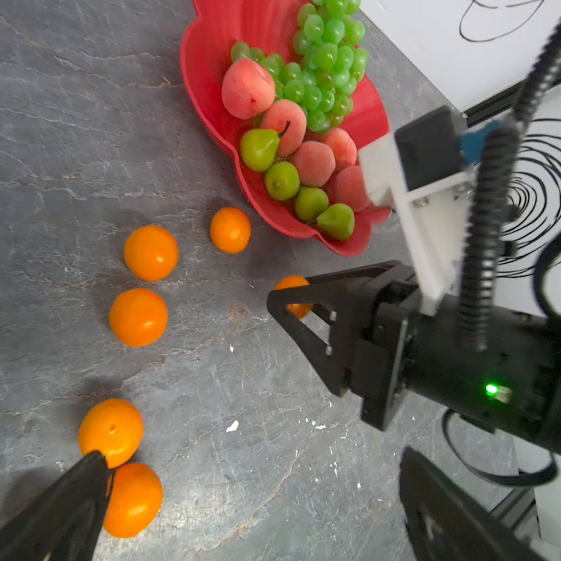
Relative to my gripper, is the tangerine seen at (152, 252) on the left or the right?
left
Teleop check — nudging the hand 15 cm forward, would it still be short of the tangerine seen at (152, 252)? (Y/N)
N
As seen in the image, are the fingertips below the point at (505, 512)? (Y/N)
N
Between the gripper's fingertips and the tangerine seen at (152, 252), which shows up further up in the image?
the tangerine seen at (152, 252)
